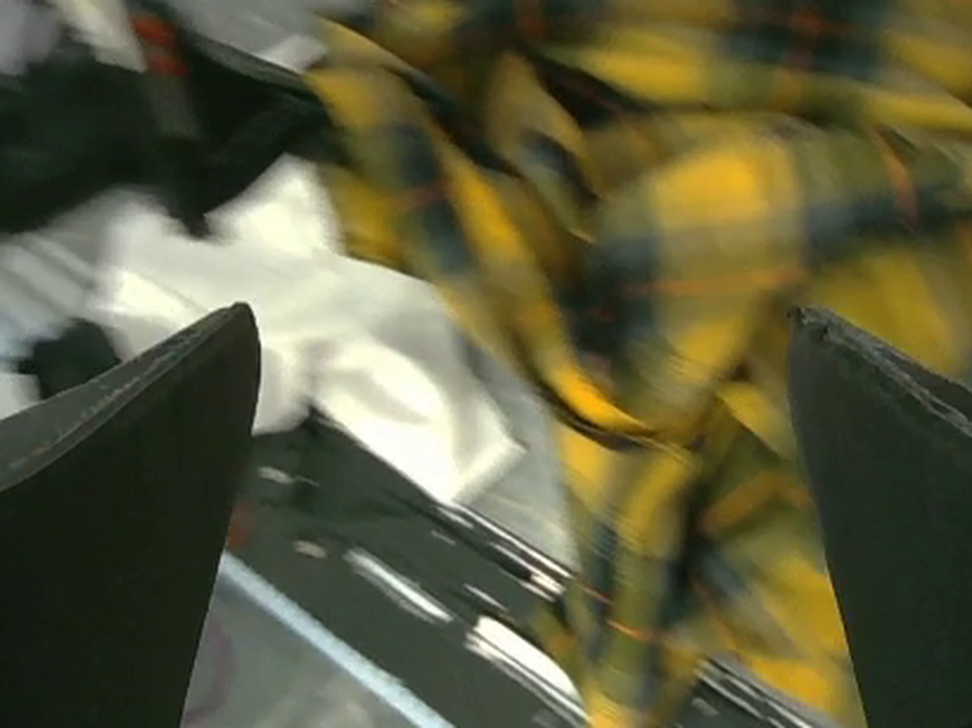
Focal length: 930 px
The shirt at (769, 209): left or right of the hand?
right
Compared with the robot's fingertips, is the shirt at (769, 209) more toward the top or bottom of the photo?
top
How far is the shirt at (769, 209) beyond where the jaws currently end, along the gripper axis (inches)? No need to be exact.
roughly 6 in
